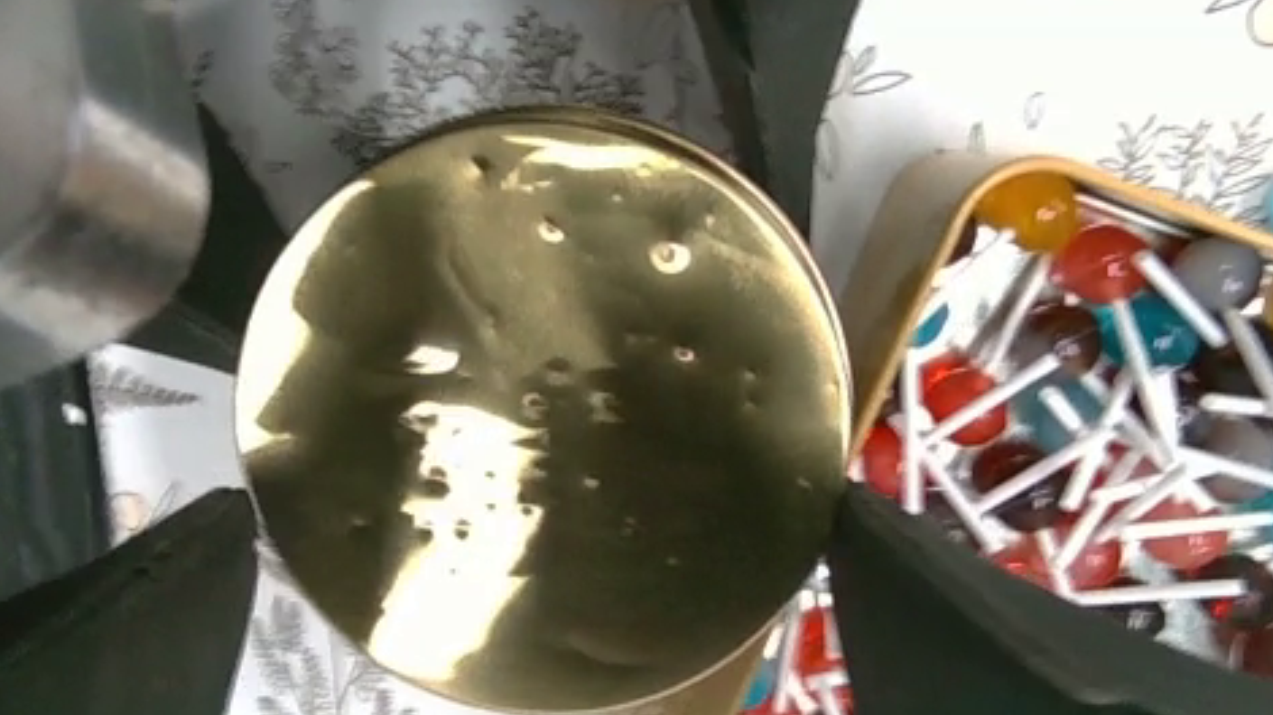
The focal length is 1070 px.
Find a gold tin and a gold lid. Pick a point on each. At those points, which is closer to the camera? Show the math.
Gold tin: at (933, 199), depth ~ 16.0 cm
Gold lid: at (545, 377), depth ~ 13.8 cm
Compare the depths: 13.8 < 16.0
Closer: gold lid
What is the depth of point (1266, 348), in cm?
17.5
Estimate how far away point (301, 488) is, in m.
0.144
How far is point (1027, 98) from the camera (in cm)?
18.6
